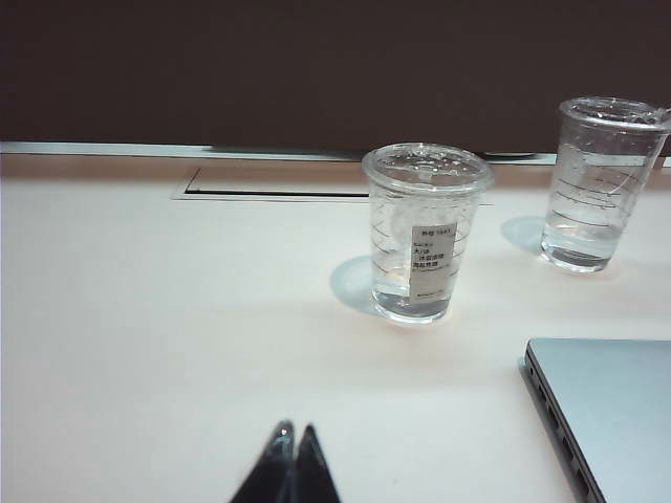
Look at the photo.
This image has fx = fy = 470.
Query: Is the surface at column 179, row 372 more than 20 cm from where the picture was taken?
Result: yes
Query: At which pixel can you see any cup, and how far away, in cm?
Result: column 425, row 236, 33.2 cm
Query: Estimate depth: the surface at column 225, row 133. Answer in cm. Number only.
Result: 70.1
